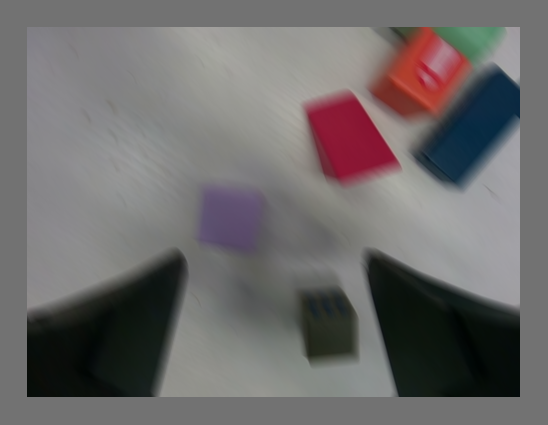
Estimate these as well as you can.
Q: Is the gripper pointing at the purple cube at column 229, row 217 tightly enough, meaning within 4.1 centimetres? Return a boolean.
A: True
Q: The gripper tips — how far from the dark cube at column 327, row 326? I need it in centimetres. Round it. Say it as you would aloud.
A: Five centimetres
